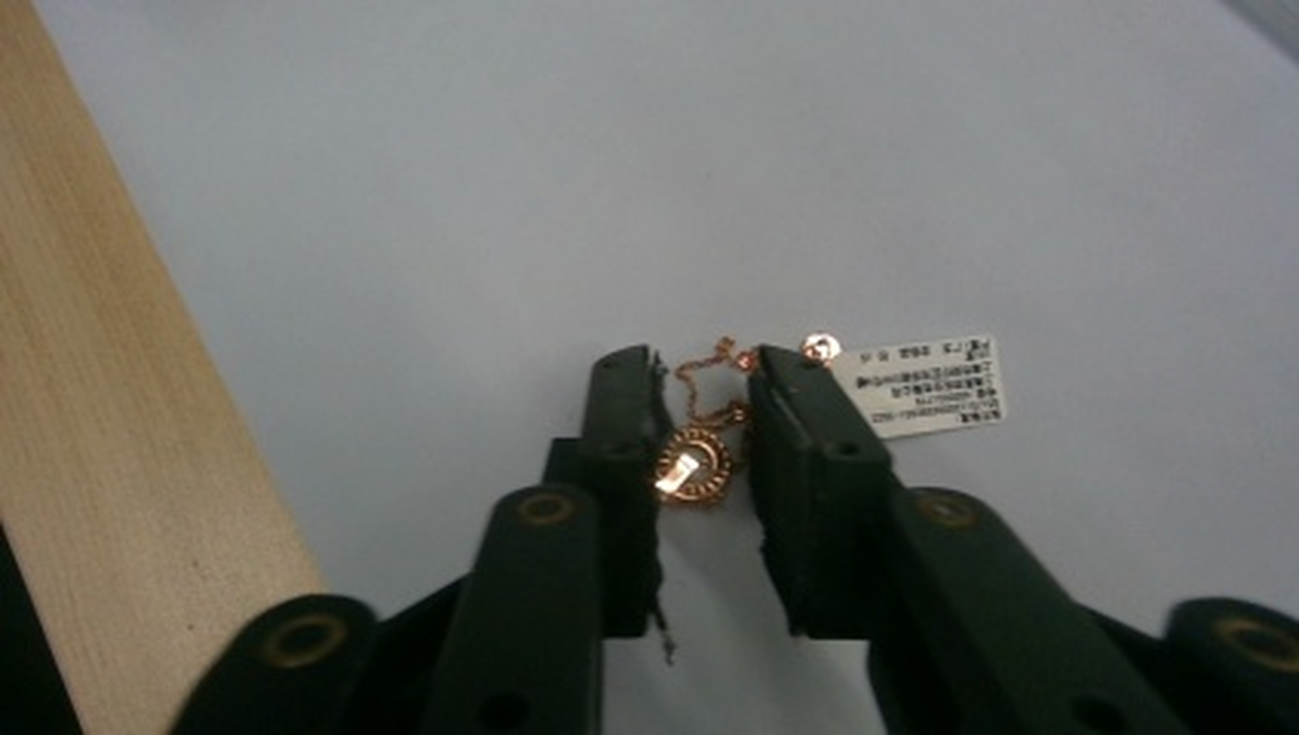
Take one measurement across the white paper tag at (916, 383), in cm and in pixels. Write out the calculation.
Actual size ≈ 1.5 cm
Edges: (911, 345), (924, 433)
Size in pixels = √((924 - 911)² + (433 - 345)²) = 89 px
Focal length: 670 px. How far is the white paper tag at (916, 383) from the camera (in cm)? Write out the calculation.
Distance = focal length · actual size / size in pixels = 670 · 1.5 / 89 = 11.3 cm
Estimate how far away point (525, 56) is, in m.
0.138
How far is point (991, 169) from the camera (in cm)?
12.8
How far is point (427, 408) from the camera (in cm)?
11.7
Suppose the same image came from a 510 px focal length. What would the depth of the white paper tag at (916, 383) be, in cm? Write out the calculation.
Distance = focal length · actual size / size in pixels = 510 · 1.5 / 89 = 8.6 cm
